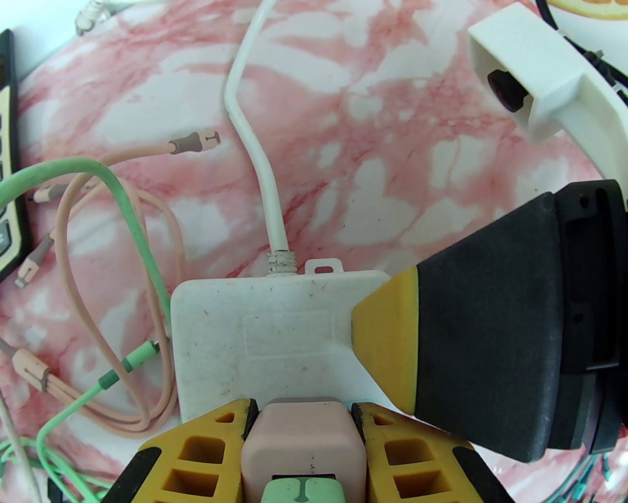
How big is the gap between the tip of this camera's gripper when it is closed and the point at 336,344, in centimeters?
2.9

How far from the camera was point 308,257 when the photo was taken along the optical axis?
140 millimetres

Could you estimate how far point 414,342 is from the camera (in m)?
0.071

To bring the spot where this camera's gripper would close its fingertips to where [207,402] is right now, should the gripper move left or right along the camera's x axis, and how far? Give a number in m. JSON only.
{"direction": "left", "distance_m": 0.029}

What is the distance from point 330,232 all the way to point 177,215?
0.067 metres

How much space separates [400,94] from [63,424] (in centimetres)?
25.0

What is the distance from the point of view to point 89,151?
13.9 cm

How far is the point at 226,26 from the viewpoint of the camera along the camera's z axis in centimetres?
16.1

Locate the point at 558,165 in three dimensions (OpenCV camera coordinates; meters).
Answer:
(0.174, -0.060, 0.168)

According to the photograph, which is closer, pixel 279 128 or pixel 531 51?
pixel 531 51

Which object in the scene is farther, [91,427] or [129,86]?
[129,86]

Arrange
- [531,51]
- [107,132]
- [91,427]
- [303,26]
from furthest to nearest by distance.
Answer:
[303,26]
[107,132]
[91,427]
[531,51]

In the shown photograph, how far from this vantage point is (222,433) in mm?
72

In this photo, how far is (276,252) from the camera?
0.435 ft

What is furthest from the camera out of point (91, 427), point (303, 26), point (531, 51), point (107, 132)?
point (303, 26)

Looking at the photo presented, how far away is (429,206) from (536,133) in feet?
0.221

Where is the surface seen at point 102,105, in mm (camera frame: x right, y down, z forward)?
(-113, -82, 144)

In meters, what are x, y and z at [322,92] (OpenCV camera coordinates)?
(0.009, -0.082, 0.156)

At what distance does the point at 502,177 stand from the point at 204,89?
0.169 meters

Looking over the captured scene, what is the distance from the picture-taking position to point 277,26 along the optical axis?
0.164 metres

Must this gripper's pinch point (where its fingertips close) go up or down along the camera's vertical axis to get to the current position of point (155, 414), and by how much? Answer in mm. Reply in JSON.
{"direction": "down", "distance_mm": 24}

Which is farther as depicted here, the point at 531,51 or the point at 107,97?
the point at 107,97

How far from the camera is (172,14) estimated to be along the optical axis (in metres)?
0.161

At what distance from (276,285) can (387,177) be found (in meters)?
0.077

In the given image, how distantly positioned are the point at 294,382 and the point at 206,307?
0.128ft

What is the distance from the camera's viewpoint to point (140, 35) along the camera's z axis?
0.510 feet

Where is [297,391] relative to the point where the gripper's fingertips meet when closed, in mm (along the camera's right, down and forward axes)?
(3, 2, 15)
